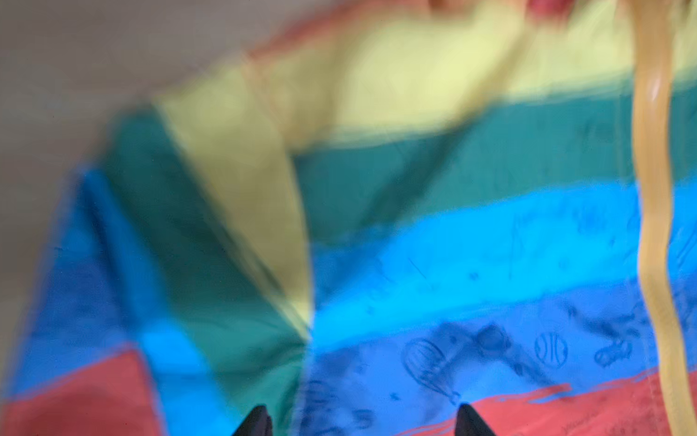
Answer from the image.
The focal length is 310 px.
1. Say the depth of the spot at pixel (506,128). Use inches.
7 in
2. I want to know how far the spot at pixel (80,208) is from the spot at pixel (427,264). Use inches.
8 in
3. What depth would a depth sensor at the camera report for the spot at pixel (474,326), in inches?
7 in
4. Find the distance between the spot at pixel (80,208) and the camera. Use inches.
7 in
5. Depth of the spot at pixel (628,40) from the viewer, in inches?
8 in
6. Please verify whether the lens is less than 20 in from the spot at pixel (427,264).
yes
